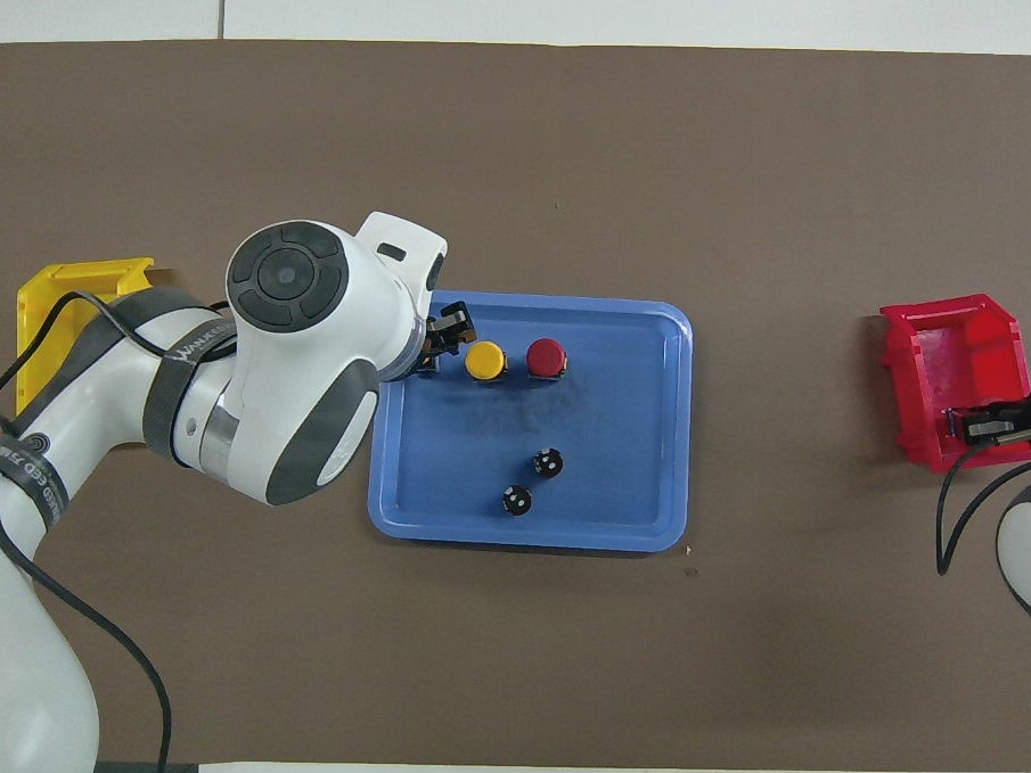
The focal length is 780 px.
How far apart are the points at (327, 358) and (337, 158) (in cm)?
49.2
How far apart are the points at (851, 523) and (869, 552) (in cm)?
3.6
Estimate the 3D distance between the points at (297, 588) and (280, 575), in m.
0.023
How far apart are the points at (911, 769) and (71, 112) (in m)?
1.166
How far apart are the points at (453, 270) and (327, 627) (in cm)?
40.9
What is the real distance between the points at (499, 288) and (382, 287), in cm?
37.3
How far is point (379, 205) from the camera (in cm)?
88.1
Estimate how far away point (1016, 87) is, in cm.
89.1
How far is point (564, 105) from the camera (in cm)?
89.0
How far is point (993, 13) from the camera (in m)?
0.909
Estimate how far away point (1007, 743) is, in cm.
81.3
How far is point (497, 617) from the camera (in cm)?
83.0
